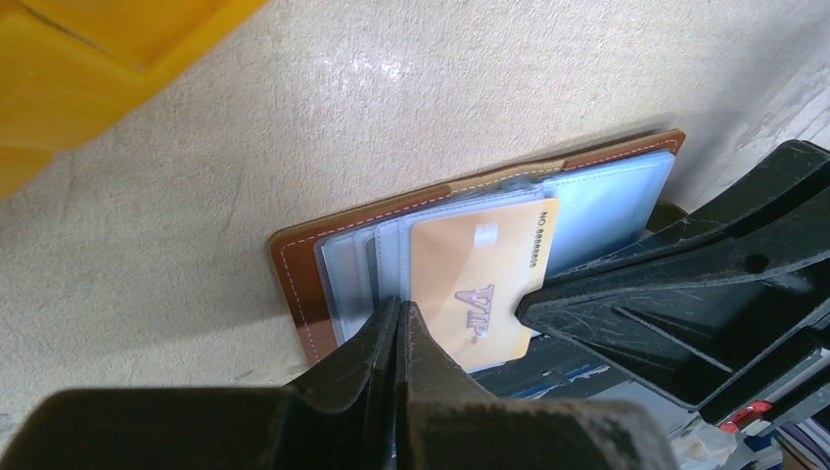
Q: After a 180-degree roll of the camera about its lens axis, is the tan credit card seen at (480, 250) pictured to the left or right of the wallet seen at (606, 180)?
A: right
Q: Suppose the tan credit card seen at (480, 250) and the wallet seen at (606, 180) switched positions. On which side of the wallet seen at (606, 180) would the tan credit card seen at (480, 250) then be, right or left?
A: right
